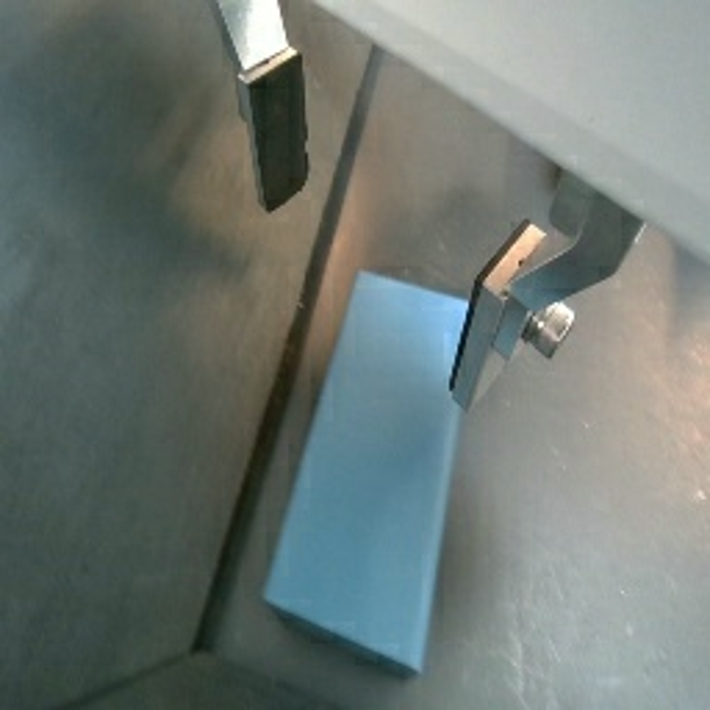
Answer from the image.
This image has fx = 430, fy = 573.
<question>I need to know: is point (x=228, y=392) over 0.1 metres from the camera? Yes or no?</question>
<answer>Yes.</answer>
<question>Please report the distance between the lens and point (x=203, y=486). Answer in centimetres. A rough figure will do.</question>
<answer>I'd say 16 centimetres.</answer>
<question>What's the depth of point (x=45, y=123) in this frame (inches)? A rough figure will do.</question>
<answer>Depth: 6 inches.</answer>
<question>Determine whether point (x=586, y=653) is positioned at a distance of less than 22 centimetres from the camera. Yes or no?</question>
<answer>Yes.</answer>
